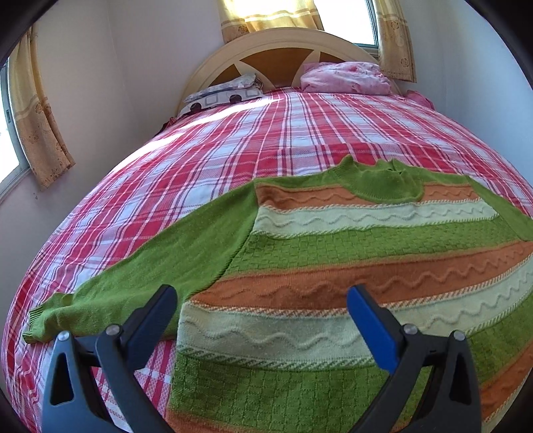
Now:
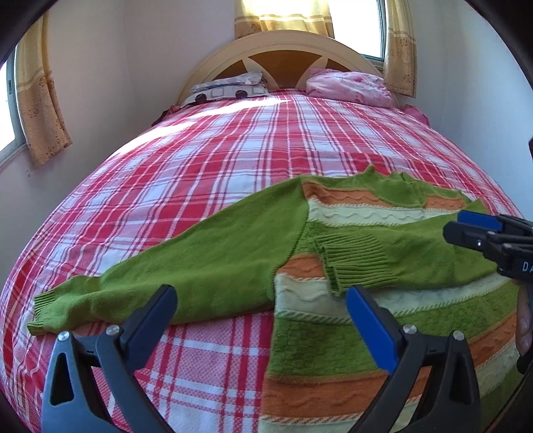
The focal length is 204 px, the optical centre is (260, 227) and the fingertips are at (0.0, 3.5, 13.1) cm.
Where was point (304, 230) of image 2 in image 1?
[243, 246]
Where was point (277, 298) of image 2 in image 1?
[178, 330]
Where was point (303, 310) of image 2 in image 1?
[203, 347]
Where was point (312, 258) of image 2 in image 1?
[241, 281]
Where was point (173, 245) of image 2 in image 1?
[125, 265]
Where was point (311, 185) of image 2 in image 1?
[265, 188]
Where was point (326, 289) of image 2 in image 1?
[240, 323]
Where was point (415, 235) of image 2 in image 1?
[397, 239]
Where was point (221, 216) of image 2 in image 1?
[166, 233]
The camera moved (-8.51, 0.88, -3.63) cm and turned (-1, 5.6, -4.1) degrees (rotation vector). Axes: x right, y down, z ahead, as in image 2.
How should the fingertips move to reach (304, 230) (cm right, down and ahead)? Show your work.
Same point in image 1: (243, 246)
Lens distortion: small
Without the rotation = (243, 246) rotated by (1, -5.6, 4.1) degrees = (222, 241)
Shift in x = 222 - 304 = -82 px
Pixels from centre = 222 - 260 = -38 px
Depth = (focal length · move right - pixels from centre · move ahead) / shift = (204 · (-8.51) - (-38) · (-3.63)) / (-82) = (-1736.04 - 137.94) / (-82) = -1873.98 / (-82) = 22.9 cm
Right of the camera = (x - centre x) · depth / focal length = (304 - 260) · 22.9 / 204 = 4.9 cm
Down from the camera = (y - centre y) · depth / focal length = (230 - 227) · 22.9 / 204 = 0.3 cm
Offset = (right, down, depth) - fingertips = (4.9, 0.3, 22.9) - (0.0, 3.5, 13.1) = (4.9, -3.2, 9.8) cm
Between the fingers? no
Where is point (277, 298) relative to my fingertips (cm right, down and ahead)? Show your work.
Same point in image 1: (178, 330)
Lens distortion: too large to triangulate
Depth ≈ 15.1 cm
Right of the camera ≈ 1.4 cm
Down from the camera ≈ 5.5 cm
Offset = (right, down, depth) - fingertips = (1.4, 5.5, 15.1) - (0.0, 3.5, 13.1) = (1.4, 2.0, 2.0) cm
Between the fingers? no
